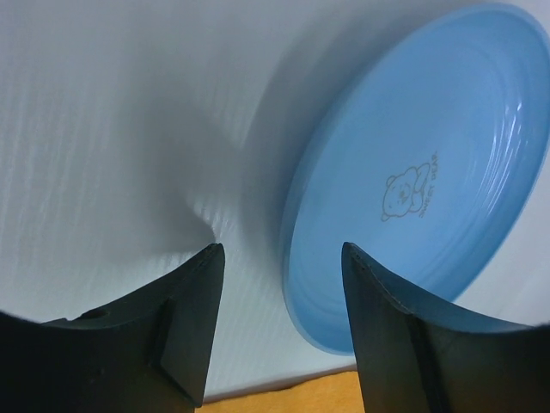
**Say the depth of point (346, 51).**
around 0.142 meters

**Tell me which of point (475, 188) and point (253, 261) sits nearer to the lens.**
point (253, 261)

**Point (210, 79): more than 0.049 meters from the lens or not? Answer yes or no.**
yes

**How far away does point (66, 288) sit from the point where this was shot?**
around 0.127 meters

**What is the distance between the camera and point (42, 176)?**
around 0.108 meters

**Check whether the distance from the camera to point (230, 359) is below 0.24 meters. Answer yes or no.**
yes

